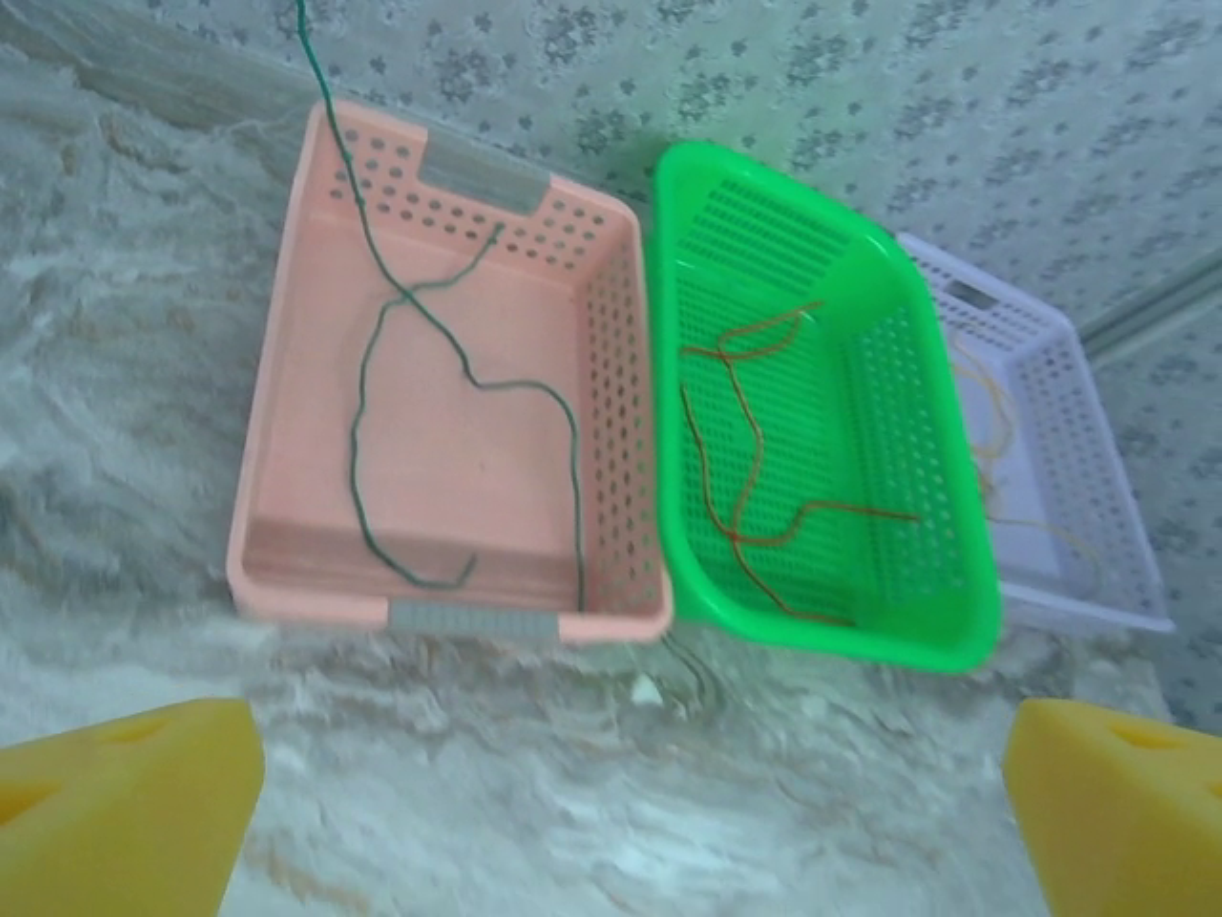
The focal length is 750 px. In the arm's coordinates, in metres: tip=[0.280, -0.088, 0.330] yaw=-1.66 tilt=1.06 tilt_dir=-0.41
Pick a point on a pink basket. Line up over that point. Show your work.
Pink basket: at (464, 467)
Going straight down, the gripper lands at: (294, 850)
Offset right in the image ≈ 0.055 m
Offset up in the image ≈ 0.210 m
Image right, in the arm's axes = (cos(yaw), sin(yaw)) = (cos(-1.66), sin(-1.66)) = (-0.089, -0.996)
Image up, in the arm's axes = (-sin(yaw), cos(yaw)) = (0.996, -0.089)
Move = offset right × image right + offset up × image up = 0.055 × (-0.089, -0.996) + 0.210 × (0.996, -0.089) = (0.204, -0.073) m
Goal = tip + move = (0.280, -0.088) + (0.204, -0.073) = (0.484, -0.161) m
Length of the move = √(0.204² + (-0.073)²) = 0.217 m
Lined up to begin with (within 0.02 m)? 0.217 ≥ 0.02, so no
